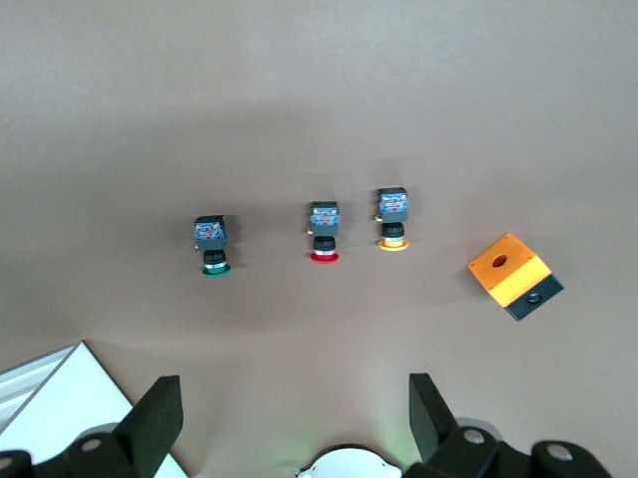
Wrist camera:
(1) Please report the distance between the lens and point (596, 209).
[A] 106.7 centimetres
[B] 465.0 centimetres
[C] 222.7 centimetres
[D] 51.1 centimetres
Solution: D
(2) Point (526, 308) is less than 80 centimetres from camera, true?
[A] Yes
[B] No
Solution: A
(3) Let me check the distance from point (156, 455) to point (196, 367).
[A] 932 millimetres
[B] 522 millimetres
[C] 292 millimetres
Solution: B
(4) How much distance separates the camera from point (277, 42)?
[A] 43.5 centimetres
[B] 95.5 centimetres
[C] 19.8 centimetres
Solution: A
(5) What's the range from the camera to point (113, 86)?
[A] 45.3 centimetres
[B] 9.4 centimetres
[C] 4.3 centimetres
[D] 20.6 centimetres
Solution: A
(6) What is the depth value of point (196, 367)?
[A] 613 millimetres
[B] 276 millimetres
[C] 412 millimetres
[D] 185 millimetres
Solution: A
